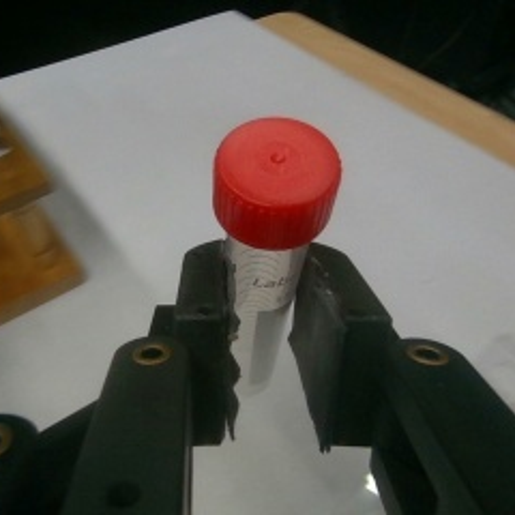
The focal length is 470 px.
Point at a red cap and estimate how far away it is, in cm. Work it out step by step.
Location: (277, 157)
Endpoints: (277, 119), (277, 247)
Span in pixels = 247 - 119 = 128 px
True span ≈ 1.9 cm
Depth = focal length · true span / span in pixels = 470 · 1.9 / 128 = 7.0 cm
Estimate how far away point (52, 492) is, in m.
0.06
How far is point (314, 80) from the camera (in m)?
0.47
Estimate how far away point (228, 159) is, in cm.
6.4
